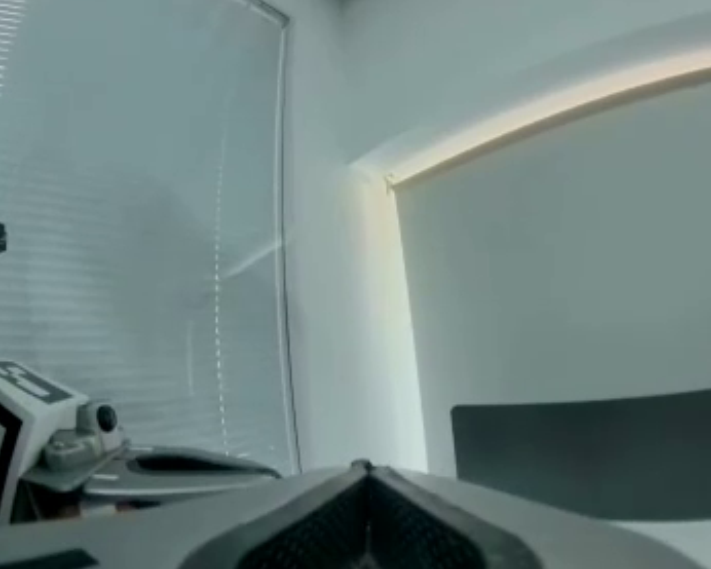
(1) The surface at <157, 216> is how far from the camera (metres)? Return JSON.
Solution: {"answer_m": 0.572}
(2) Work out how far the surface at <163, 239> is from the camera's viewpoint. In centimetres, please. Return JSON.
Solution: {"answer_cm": 57.3}
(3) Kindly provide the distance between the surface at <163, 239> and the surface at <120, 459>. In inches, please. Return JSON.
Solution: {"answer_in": 20.9}
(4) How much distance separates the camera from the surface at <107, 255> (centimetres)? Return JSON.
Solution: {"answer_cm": 49.0}
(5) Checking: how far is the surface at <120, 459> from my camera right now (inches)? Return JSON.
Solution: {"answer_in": 5.7}
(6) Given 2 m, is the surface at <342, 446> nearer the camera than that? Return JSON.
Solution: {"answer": true}
